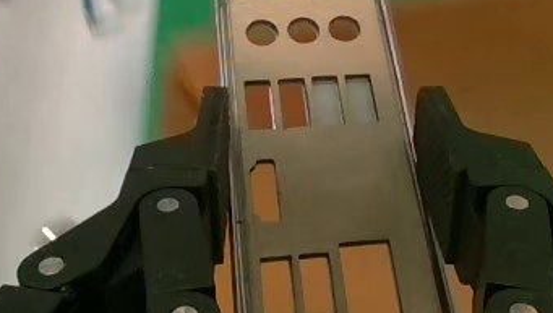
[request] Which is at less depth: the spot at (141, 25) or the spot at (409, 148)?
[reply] The spot at (409, 148).
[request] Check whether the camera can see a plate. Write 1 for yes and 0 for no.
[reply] 1
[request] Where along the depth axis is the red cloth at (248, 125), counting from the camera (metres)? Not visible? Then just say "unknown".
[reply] unknown
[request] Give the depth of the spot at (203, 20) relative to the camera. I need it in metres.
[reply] Roughly 0.353m.
